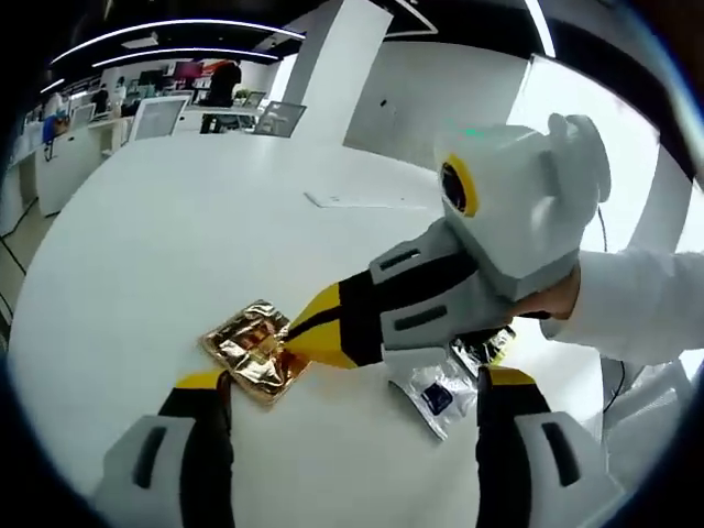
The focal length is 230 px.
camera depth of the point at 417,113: 97.7 inches.
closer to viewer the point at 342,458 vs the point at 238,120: The point at 342,458.
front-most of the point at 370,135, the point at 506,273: The point at 506,273.
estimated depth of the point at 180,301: 5.4 inches.
